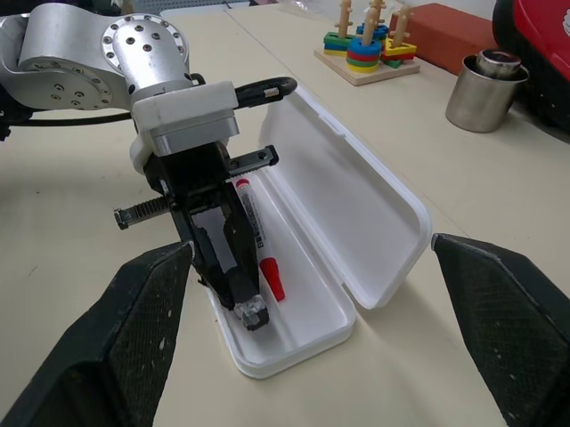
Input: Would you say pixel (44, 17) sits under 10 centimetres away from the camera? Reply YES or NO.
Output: NO
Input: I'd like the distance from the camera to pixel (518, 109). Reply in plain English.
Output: That's 48.6 centimetres.
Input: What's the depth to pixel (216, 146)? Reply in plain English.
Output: Estimated at 23.1 centimetres.
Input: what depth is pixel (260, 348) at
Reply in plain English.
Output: About 23.6 centimetres from the camera.
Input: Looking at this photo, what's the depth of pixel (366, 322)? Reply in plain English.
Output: Roughly 25.4 centimetres from the viewpoint.
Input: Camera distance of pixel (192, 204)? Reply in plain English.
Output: I'd say 23.2 centimetres.
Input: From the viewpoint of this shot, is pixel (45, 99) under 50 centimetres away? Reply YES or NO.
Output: YES
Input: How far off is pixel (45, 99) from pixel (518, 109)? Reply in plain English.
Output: Best guess: 55.9 centimetres.
